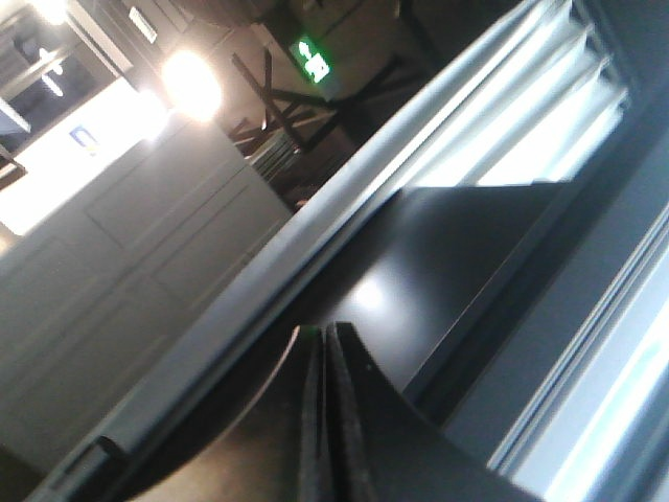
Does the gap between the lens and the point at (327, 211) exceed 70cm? yes
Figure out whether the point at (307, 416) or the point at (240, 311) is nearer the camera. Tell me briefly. The point at (307, 416), I think.
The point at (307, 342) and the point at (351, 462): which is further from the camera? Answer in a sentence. The point at (307, 342) is the more distant one.
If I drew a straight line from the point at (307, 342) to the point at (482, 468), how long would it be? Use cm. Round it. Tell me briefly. About 5cm.
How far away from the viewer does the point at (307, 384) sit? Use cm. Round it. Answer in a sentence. The depth is 9cm.
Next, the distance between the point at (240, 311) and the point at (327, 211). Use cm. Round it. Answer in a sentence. It comes to 29cm.
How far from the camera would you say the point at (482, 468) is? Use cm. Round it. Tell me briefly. Around 6cm.
